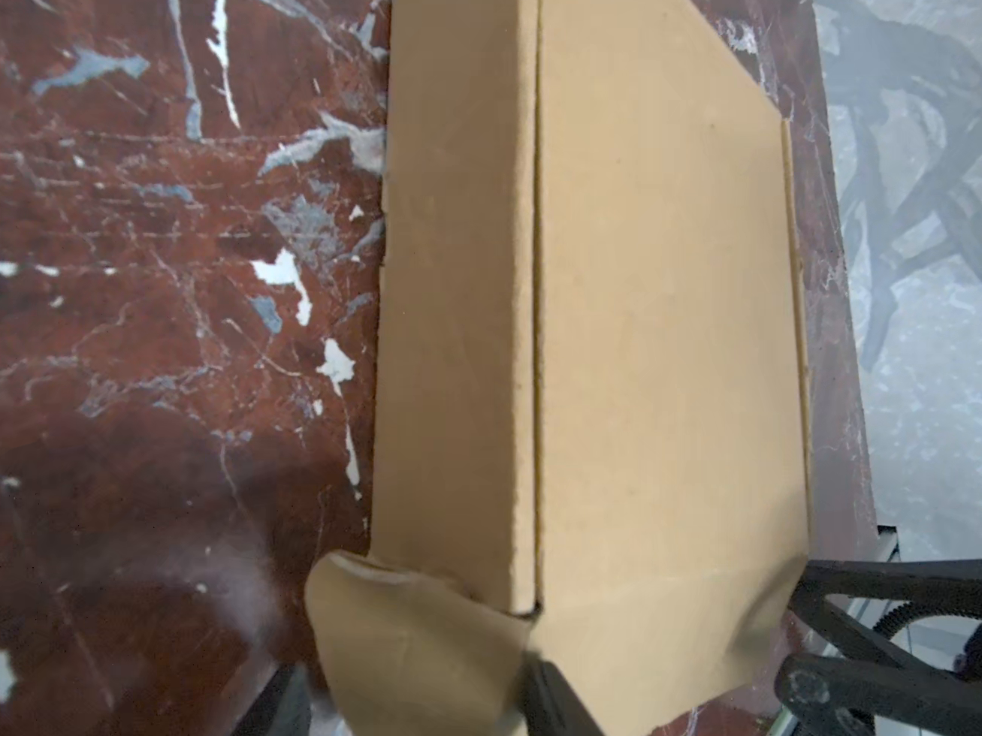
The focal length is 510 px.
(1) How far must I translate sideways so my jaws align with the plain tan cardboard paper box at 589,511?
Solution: right 3.5 cm
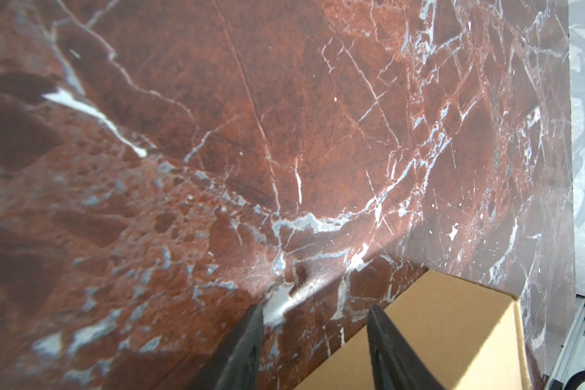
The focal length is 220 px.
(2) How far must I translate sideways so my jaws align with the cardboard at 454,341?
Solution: right 6.7 cm
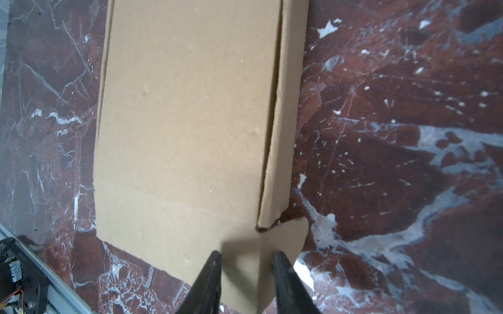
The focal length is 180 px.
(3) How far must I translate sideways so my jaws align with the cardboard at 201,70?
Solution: left 2.3 cm
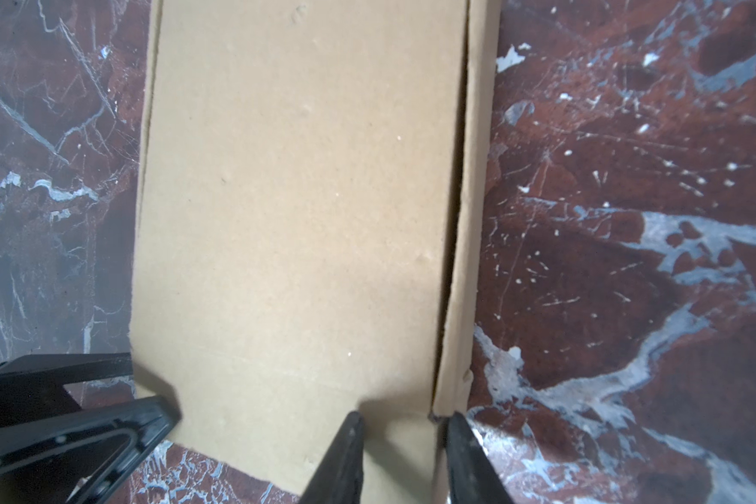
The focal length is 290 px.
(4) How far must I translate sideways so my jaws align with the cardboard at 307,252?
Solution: left 3.1 cm
